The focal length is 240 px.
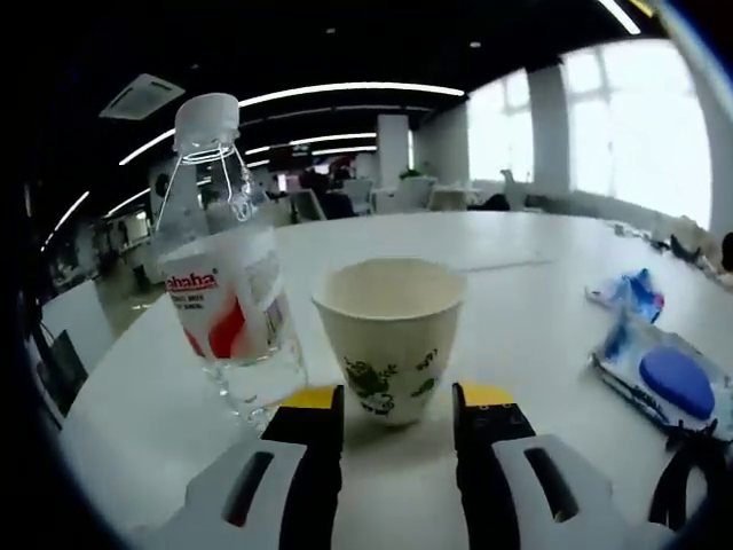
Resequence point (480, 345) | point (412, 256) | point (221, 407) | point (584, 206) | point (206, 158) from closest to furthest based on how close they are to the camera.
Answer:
1. point (206, 158)
2. point (221, 407)
3. point (480, 345)
4. point (412, 256)
5. point (584, 206)

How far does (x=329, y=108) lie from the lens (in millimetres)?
3933

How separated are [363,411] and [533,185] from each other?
10.916 ft

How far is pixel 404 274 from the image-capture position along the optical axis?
133 mm

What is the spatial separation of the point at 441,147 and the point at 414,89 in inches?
56.60

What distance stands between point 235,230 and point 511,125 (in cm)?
384.7

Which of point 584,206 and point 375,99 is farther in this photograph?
point 375,99

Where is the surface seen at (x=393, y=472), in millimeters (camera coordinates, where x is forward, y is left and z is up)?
(95, -1, -96)

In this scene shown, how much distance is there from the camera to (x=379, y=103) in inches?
161.18

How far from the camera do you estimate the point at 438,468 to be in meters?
0.096

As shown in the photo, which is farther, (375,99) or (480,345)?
(375,99)

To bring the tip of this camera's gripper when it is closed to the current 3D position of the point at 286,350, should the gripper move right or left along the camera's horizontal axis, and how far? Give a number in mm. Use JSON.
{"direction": "left", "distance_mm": 48}

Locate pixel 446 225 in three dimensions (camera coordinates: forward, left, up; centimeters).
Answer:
(63.3, -15.0, 15.3)

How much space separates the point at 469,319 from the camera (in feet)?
0.731

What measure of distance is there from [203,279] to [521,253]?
0.456 metres

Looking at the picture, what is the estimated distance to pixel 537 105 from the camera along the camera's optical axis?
2048mm

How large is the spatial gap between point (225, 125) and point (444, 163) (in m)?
5.336

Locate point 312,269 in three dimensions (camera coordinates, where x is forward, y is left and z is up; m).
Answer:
(0.369, 0.124, 0.019)

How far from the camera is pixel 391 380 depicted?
0.100 metres

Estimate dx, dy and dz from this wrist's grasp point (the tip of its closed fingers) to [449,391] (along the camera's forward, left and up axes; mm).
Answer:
(21, -41, -21)

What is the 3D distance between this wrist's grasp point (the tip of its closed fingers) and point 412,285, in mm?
51

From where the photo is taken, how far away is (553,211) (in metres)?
2.306

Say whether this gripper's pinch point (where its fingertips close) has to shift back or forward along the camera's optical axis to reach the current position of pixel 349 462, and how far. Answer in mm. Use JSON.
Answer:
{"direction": "back", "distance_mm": 23}

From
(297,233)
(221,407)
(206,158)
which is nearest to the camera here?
(206,158)

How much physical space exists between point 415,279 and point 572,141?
3012 mm

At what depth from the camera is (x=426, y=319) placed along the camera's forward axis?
0.088 m
